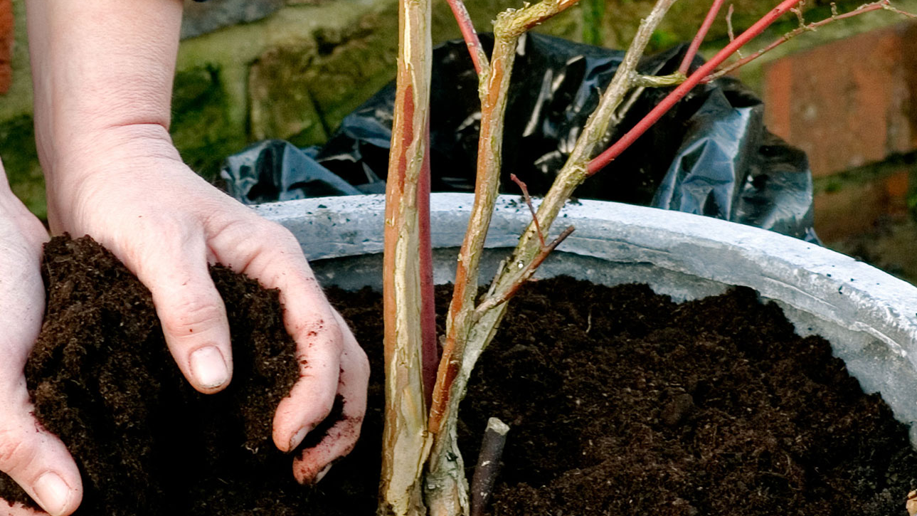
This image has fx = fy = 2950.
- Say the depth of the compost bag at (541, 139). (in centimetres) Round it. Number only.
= 147
